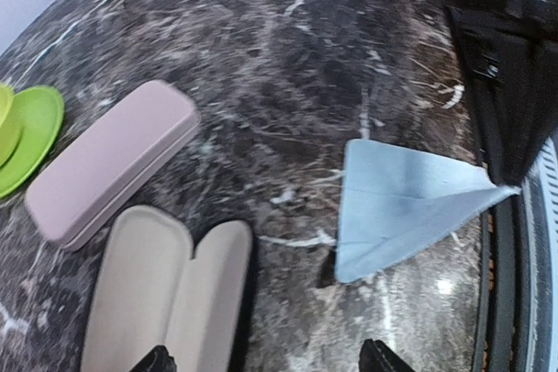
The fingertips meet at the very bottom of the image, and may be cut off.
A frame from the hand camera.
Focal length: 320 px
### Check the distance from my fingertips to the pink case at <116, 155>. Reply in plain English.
From the fingertips, the distance to the pink case at <116, 155> comes to 0.198 meters.

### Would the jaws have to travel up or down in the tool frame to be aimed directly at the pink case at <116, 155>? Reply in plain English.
For pointing at the pink case at <116, 155>, the required vertical shift in the end effector's frame is up.

